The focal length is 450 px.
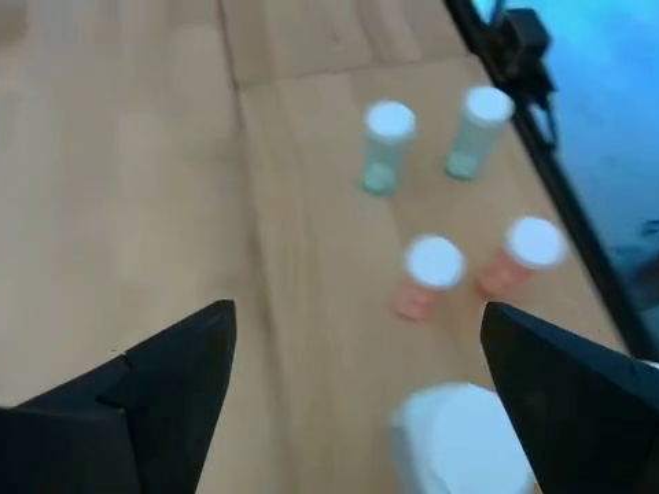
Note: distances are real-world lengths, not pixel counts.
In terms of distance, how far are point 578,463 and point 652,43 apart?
2.15 metres

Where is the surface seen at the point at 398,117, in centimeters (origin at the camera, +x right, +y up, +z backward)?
(3.9, 7.3, -25.2)

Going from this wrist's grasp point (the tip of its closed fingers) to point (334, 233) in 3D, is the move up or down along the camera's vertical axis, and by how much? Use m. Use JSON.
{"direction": "up", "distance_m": 0.028}

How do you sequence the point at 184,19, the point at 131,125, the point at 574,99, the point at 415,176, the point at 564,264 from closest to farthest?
the point at 564,264
the point at 415,176
the point at 131,125
the point at 184,19
the point at 574,99

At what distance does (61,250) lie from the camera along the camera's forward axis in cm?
32.6

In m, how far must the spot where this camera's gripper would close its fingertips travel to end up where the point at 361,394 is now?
0.15

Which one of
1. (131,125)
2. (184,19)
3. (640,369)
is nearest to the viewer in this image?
(640,369)

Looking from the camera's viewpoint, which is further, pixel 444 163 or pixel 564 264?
pixel 444 163

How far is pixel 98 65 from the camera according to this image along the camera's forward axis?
1.362 ft

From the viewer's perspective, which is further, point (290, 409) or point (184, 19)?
point (184, 19)

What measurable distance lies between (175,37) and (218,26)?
0.04m

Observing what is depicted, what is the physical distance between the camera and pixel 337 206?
297 mm

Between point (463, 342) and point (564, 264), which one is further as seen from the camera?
point (564, 264)

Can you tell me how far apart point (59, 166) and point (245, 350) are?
225 mm

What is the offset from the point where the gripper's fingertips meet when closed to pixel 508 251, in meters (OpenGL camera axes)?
(0.081, 0.018, -0.113)

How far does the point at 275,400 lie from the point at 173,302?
3.91 inches

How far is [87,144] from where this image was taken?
37.2cm

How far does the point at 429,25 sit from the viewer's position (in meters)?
0.46

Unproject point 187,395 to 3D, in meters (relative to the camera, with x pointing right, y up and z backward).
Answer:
(-0.026, -0.028, -0.081)

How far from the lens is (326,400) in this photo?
0.24 m

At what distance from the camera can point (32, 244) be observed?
1.073ft

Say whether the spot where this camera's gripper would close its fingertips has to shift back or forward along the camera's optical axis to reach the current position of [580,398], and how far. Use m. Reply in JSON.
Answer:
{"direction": "back", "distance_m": 0.036}

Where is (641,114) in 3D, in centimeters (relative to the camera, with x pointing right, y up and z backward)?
(104.6, 44.4, -150.4)

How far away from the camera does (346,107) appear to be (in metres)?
0.34

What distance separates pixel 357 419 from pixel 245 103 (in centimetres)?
23.9

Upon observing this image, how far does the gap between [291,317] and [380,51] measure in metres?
0.30

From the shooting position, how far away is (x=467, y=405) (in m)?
0.16
